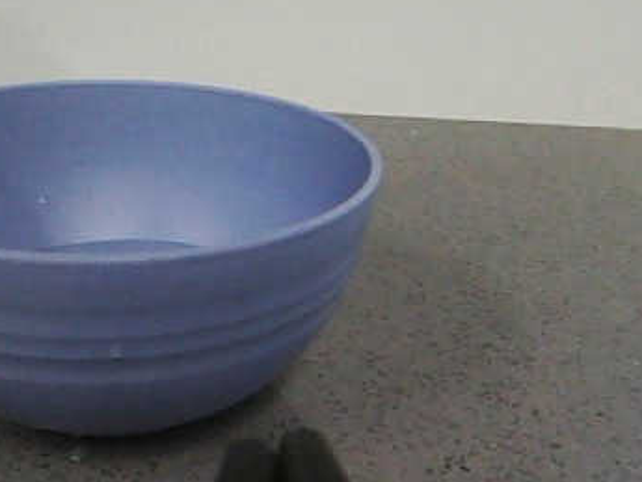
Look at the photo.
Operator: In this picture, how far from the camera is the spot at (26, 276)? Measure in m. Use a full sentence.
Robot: The distance between the lens and the spot at (26, 276) is 0.185 metres.
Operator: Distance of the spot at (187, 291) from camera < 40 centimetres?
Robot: Yes.
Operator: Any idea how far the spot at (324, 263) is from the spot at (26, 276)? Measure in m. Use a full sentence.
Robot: Taking depth into account, the spot at (324, 263) and the spot at (26, 276) are 0.070 metres apart.
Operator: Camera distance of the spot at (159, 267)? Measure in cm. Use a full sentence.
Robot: Seen from the camera, the spot at (159, 267) lies at a depth of 18.8 centimetres.
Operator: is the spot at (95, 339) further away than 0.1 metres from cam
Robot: Yes.
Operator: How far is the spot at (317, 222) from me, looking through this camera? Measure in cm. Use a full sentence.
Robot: From the lens, the spot at (317, 222) is about 20.8 centimetres away.
